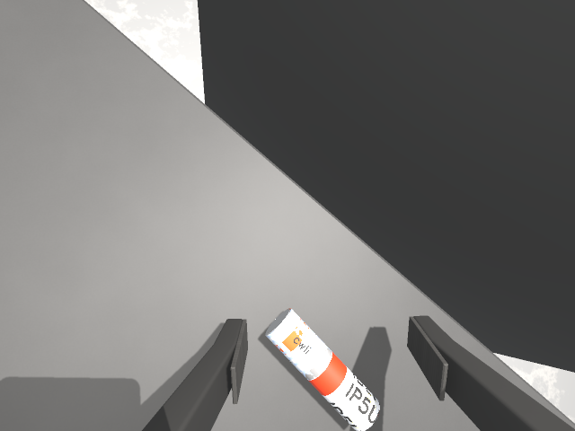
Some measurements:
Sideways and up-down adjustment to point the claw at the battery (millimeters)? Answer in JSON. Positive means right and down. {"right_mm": -2, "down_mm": 15}
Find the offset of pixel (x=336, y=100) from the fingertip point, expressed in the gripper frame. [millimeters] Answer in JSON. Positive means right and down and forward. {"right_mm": 56, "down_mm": -160, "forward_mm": 368}
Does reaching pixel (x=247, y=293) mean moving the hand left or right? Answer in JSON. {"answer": "left"}
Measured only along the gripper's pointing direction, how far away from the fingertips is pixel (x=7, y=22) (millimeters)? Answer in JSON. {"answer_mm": 53}
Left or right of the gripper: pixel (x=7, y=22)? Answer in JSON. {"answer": "left"}
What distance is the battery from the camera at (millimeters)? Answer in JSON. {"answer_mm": 147}
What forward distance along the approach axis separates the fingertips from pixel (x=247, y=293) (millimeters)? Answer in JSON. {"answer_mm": 16}
